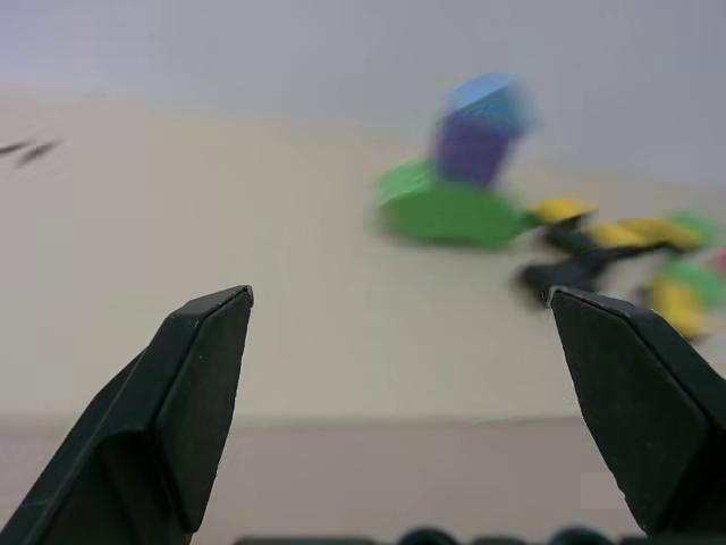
Input: What's the camera-distance offset of pixel (509, 107) beyond pixel (233, 395)?
[a] 10.1 inches [b] 6.5 inches [c] 4.2 inches [d] 15.6 inches
Output: a
Input: Along the viewing direction, how far away is pixel (652, 414)?
[a] 4.9 inches [b] 2.7 inches
Output: b
Input: which is nearer, pixel (575, 251) or pixel (625, 390)
[a] pixel (625, 390) [b] pixel (575, 251)
Output: a
Input: Find the depth of pixel (203, 434).
[a] 1.4 inches [b] 0.3 inches [c] 2.9 inches [d] 0.7 inches
Output: c
Input: what is distance of pixel (675, 382) to the camera
[a] 2.6 inches [b] 1.3 inches
Output: a
